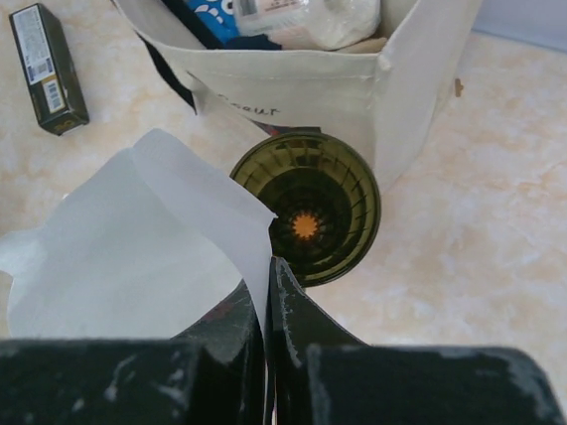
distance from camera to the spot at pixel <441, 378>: 3 cm
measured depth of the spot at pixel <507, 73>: 47 cm
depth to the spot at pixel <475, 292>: 43 cm
